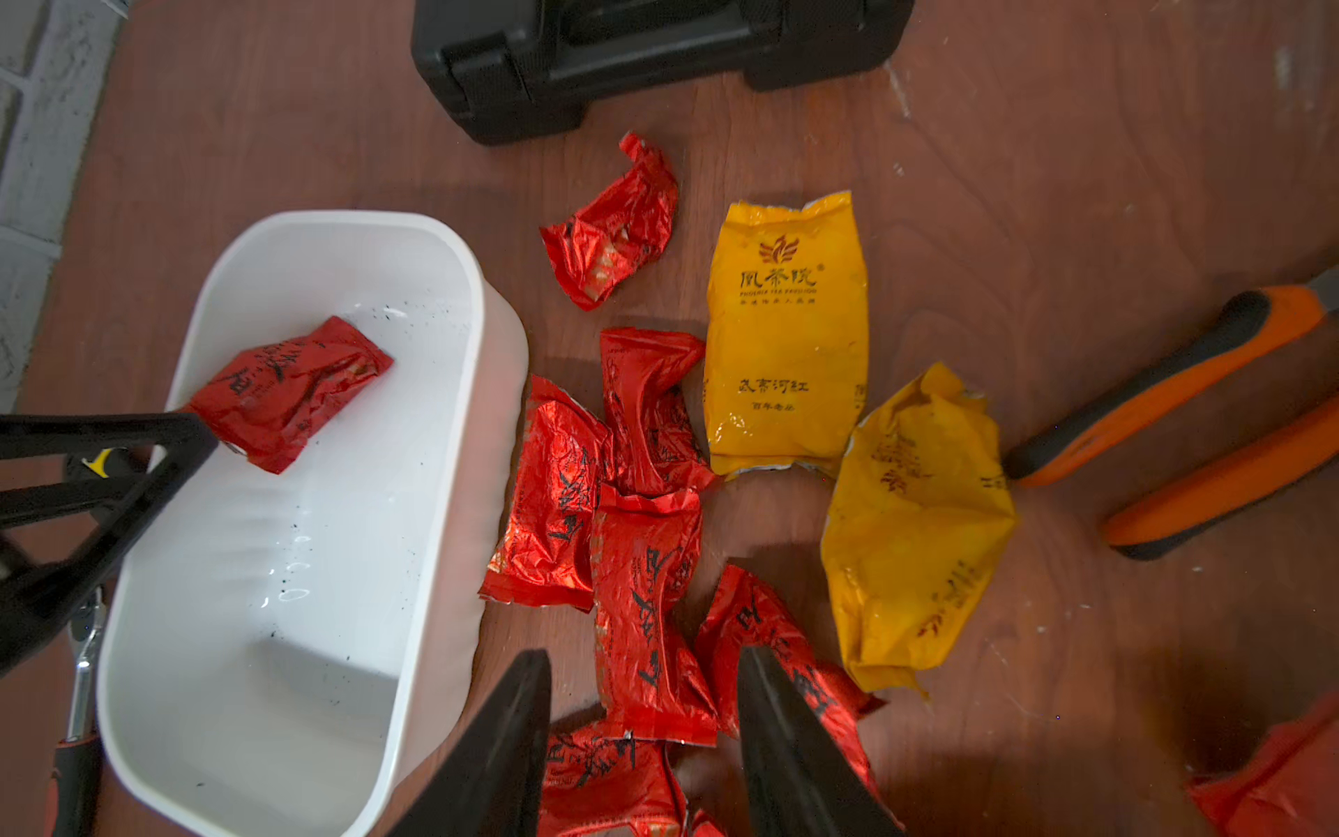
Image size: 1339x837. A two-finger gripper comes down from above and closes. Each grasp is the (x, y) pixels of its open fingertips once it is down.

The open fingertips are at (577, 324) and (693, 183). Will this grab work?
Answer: No

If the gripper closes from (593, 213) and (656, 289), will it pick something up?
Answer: Yes

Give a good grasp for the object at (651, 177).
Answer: [[582, 196], [664, 316]]

